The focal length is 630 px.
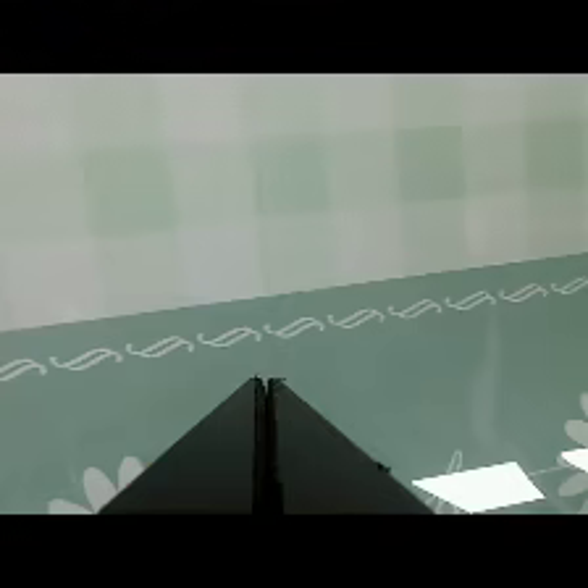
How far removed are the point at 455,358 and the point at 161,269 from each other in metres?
0.179

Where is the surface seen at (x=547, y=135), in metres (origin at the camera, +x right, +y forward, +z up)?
(0.161, 0.372, 0.100)

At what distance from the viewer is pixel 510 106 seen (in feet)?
1.191

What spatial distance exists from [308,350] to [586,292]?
0.185 meters

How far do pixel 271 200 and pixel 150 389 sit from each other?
11.5 cm

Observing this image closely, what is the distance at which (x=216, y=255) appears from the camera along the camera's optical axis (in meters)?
0.323

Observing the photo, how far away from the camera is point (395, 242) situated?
0.351 m

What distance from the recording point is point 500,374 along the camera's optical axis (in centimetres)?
38.0

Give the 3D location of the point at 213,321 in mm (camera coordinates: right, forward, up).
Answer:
(-31, 326, -9)

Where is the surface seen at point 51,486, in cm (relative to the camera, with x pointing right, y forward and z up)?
(-11.1, 31.3, -9.1)

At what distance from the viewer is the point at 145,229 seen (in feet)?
1.020

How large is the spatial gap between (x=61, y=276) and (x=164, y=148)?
3.13 inches

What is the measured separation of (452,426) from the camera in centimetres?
37.5

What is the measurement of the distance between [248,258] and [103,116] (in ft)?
0.321

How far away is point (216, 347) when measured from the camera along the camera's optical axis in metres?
0.328

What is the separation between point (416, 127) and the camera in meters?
0.347

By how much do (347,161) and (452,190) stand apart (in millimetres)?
66

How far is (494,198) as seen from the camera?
367mm
